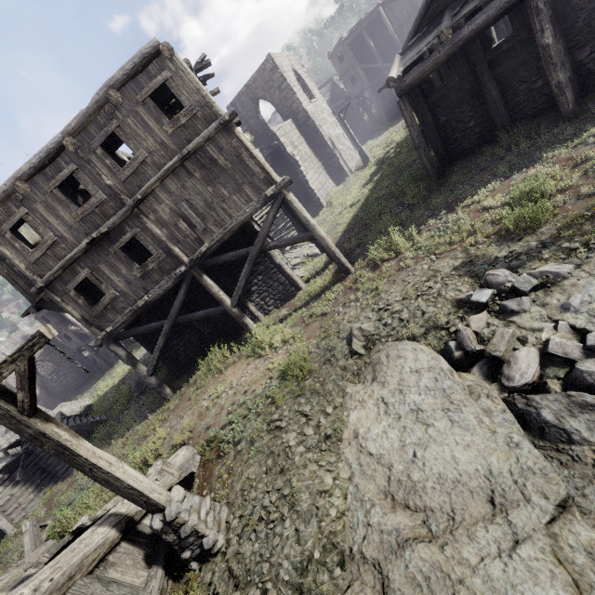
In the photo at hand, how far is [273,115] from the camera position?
5991 centimetres

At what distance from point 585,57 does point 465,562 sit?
1600cm

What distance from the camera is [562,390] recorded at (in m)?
4.93

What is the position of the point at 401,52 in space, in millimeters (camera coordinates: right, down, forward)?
(4541, -10730, 13031)

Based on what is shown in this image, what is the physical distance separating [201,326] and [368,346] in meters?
9.07

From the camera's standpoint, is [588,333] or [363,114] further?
[363,114]

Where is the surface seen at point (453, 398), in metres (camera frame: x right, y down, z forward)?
(2.74, 1.78, 5.24)

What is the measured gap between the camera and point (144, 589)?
16.8 feet

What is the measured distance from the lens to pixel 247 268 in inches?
467

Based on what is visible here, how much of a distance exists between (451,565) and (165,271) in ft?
37.4

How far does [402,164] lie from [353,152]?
40.4 feet

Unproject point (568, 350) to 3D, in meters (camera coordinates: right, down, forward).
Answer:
(4.58, 0.89, 5.03)

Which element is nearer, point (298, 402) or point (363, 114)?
point (298, 402)

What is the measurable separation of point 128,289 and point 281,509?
32.0ft

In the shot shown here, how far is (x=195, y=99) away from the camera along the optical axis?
10031mm

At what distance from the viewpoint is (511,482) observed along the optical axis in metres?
3.85

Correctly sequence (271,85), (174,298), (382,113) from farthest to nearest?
(382,113)
(271,85)
(174,298)

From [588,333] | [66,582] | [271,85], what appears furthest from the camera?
[271,85]

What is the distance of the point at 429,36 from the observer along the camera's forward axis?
11539mm

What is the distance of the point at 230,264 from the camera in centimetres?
1391

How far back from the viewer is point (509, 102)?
40.6 ft

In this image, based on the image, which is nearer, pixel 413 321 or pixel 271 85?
pixel 413 321

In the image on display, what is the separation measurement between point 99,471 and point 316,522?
11.7ft
